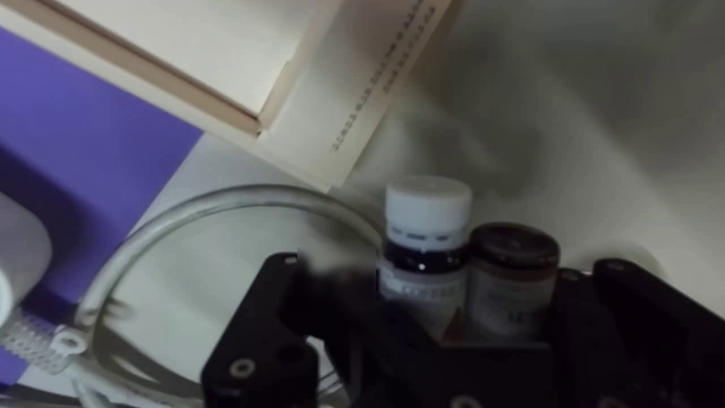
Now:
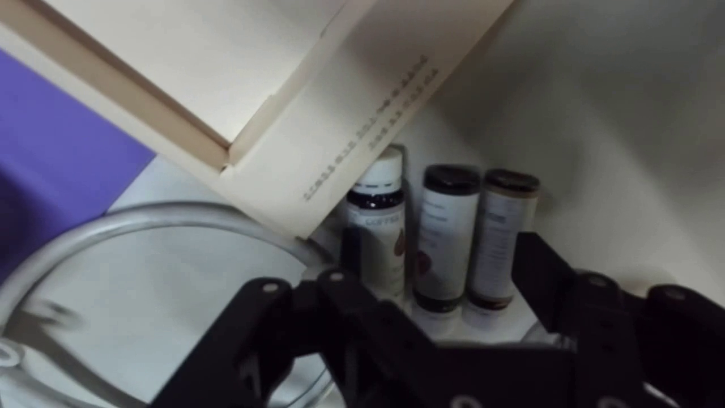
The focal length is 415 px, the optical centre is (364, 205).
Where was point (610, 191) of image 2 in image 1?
[574, 173]
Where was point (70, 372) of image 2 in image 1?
[126, 356]
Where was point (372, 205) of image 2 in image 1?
moved
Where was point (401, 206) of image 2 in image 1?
moved
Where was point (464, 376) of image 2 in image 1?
on the gripper
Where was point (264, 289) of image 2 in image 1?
on the gripper
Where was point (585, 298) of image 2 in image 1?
on the gripper
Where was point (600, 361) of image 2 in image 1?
on the gripper
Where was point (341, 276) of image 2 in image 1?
on the gripper
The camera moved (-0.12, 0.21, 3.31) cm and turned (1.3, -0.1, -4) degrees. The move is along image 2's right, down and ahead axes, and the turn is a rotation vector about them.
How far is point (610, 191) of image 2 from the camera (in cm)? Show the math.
In image 1: (574, 173)
Lens distortion: small
With the camera's turn undone = (574, 173) rotated by (-1.3, 0.1, 4) degrees = (576, 197)
Parallax in x = 576 - 610 = -34 px
Pixels from centre = 576 - 364 = 212 px
Depth = (focal length * move right - pixels from centre * move ahead) / parallax = (415 * (-0.12) - 212 * 3.31) / (-34) = (-49.8 - 701.72) / (-34) = -751.52 / (-34) = 22.1 cm
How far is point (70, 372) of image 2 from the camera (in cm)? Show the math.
In image 1: (126, 356)
Lens distortion: small
With the camera's turn undone = (126, 356) rotated by (-1.3, 0.1, 4) degrees = (115, 349)
Parallax in x = 115 - 70 = 45 px
Pixels from centre = 115 - 364 = -249 px
Depth = (focal length * move right - pixels from centre * move ahead) / parallax = (415 * (-0.12) - (-249) * 3.31) / 45 = (-49.8 - (-824.19)) / 45 = 774.39 / 45 = 17.2 cm
